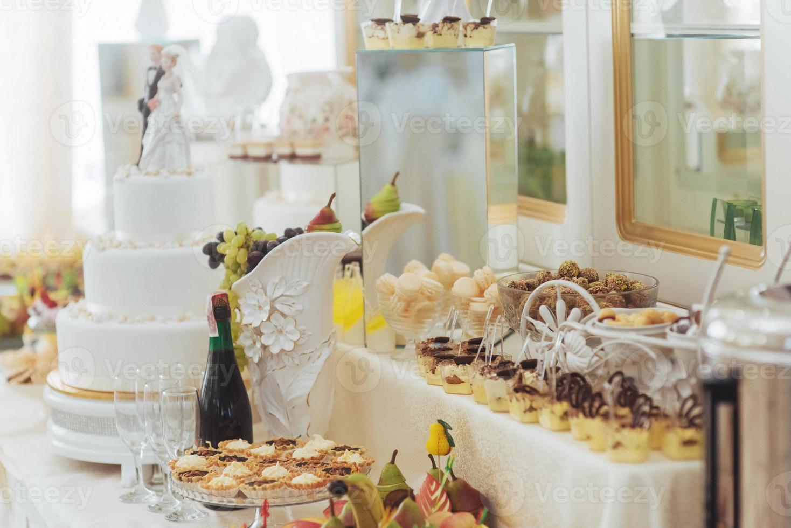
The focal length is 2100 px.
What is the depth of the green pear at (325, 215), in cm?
340.8
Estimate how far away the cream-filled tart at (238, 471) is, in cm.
315.3
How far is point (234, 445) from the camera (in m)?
3.27
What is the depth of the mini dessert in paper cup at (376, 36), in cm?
351.0
